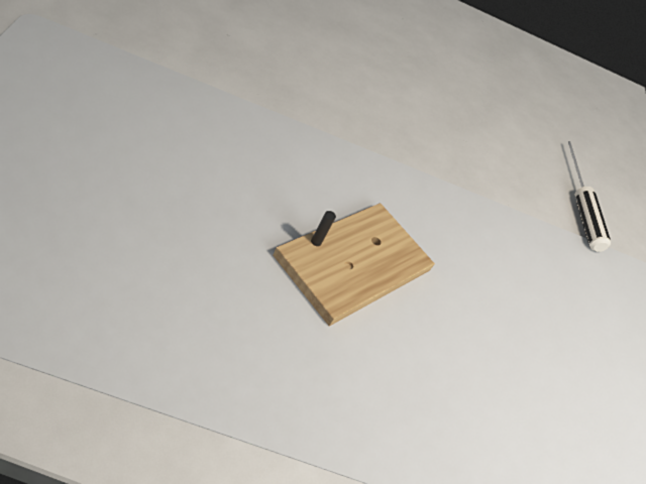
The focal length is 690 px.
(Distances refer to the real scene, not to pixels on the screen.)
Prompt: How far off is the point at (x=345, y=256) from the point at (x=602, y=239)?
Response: 11 inches

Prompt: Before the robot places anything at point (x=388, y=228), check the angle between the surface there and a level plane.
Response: 0 degrees

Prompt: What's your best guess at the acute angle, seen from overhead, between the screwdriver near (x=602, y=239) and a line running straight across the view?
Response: 88 degrees

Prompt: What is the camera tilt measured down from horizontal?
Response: 46 degrees

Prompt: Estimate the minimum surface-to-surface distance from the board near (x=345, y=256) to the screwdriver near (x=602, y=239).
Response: 8 inches

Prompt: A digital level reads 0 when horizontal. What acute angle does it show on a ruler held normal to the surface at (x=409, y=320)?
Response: 90 degrees

